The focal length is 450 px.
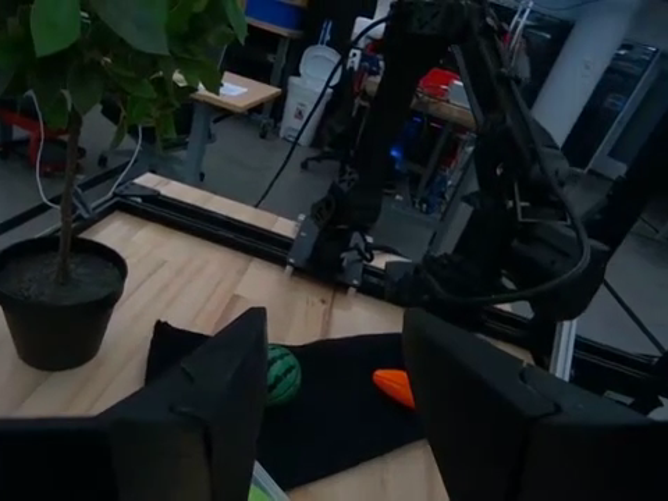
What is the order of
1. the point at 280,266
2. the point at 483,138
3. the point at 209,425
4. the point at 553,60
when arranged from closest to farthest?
the point at 209,425, the point at 483,138, the point at 280,266, the point at 553,60

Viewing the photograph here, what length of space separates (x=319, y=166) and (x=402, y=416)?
3911mm

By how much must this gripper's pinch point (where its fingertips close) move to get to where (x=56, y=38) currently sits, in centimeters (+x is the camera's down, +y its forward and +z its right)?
(-12.9, 10.8, -14.2)

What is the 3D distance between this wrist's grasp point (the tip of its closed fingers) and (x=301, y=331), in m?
0.506

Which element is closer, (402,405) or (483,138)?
(483,138)

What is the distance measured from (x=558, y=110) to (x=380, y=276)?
548.7cm

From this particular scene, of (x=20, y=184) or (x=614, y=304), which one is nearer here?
(x=20, y=184)

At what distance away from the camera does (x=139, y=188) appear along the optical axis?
787 millimetres

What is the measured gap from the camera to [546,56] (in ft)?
17.168

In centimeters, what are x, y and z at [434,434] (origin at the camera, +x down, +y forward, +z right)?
(3.6, 8.9, 1.9)

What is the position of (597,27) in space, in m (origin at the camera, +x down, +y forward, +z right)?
(-2.381, 5.036, 2.793)

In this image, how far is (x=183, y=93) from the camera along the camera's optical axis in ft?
1.143

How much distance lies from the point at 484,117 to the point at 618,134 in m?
6.331

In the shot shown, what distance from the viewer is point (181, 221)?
739 millimetres

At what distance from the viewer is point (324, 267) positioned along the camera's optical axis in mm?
733

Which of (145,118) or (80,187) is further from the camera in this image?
(80,187)

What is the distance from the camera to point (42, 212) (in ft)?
7.540

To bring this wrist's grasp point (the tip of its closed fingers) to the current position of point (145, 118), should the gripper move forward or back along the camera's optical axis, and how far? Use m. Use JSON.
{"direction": "forward", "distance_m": 0.245}

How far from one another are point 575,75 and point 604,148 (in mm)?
1085

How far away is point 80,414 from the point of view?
0.392m

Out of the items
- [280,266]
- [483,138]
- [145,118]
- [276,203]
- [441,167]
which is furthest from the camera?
[441,167]

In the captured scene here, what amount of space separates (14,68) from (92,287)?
0.234 meters

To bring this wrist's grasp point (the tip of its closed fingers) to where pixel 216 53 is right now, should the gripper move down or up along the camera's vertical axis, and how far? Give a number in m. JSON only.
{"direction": "up", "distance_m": 0.174}

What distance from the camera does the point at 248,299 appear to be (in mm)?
630

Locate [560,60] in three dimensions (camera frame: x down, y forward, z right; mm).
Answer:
(-2117, 5230, 2502)

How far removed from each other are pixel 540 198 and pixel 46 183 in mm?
2896

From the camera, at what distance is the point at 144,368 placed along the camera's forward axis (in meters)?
0.461
